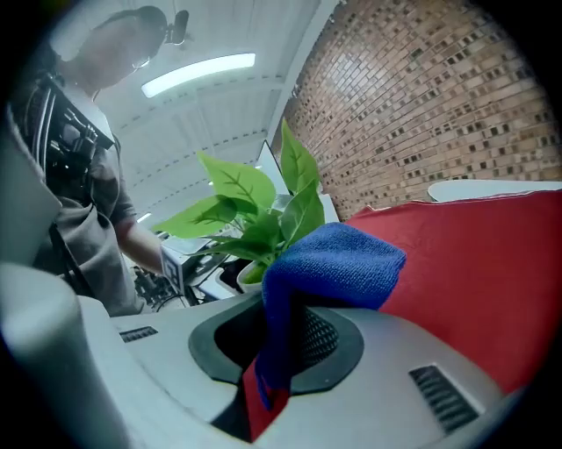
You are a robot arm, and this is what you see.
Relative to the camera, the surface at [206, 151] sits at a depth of 10 ft.
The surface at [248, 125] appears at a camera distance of 10 ft.
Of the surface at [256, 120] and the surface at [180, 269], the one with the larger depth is the surface at [256, 120].
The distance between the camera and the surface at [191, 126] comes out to 7 ft.
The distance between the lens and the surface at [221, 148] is 10 ft.
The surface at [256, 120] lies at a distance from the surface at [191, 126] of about 5 ft.
